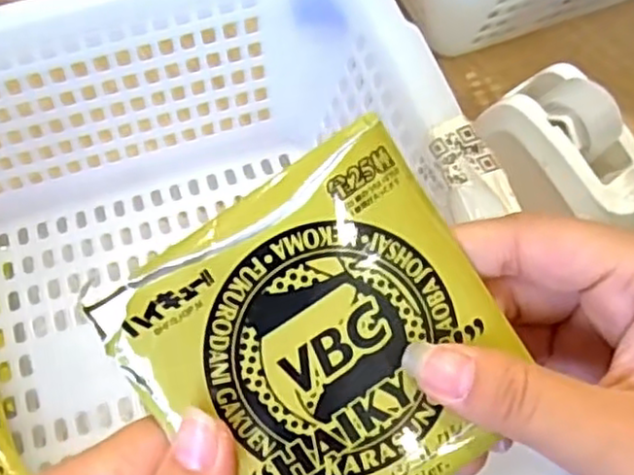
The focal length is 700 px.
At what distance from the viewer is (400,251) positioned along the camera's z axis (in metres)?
0.17

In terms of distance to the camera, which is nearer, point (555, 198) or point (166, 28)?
point (166, 28)

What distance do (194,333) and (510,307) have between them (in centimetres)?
8.7

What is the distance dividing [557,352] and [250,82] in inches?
8.56

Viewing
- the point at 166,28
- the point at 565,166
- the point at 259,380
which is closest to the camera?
the point at 259,380

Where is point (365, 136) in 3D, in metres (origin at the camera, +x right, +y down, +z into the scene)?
(0.012, -0.025, 0.173)

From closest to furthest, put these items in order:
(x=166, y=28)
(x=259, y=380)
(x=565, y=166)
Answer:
(x=259, y=380) → (x=166, y=28) → (x=565, y=166)

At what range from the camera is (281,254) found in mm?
166

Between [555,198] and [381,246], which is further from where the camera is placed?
[555,198]

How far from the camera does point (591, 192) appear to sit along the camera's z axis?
35.0 centimetres

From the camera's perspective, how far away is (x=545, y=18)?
1.419 ft

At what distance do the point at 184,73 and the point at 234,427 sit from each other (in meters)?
0.22

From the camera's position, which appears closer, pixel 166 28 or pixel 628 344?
pixel 628 344

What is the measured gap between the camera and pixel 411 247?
0.571 feet

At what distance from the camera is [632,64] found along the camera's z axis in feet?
1.46

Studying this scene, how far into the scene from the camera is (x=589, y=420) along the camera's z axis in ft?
0.52

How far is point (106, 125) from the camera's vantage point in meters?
0.35

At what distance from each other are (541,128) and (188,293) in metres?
0.25

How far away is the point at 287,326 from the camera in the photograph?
6.58 inches

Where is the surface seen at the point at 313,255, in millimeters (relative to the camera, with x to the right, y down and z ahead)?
(-1, 5, 168)

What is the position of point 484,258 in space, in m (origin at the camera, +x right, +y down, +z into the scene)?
(0.043, 0.006, 0.183)

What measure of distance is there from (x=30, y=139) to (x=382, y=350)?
24.0 cm

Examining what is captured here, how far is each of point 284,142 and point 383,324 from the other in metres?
0.22
